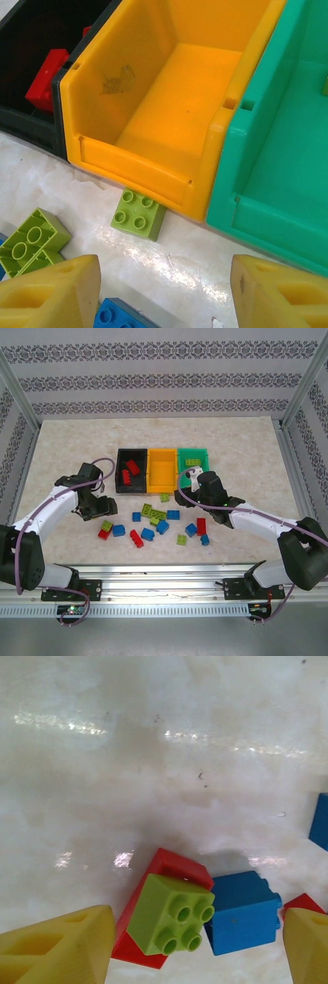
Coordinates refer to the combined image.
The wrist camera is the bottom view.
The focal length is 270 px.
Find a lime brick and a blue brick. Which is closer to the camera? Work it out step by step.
Lime brick: pixel (170, 914), depth: about 12.3 cm
Blue brick: pixel (243, 912), depth: about 14.9 cm
Compare the depths: 12.3 < 14.9
Answer: lime brick
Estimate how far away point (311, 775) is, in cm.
16.2
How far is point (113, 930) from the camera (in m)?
0.093
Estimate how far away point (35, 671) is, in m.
0.115
